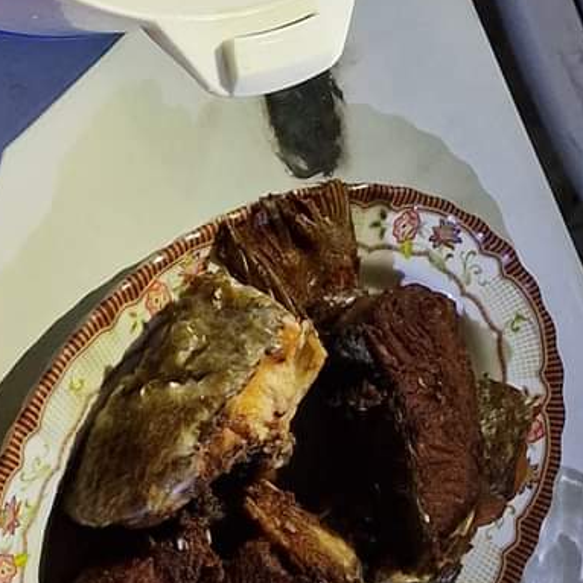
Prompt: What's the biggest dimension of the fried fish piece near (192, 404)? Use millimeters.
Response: 115 millimetres

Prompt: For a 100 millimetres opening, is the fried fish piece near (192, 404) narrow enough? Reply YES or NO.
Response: YES

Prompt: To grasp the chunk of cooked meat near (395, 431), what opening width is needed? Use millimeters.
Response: 74 millimetres

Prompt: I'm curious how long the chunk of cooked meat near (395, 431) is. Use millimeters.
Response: 117 millimetres

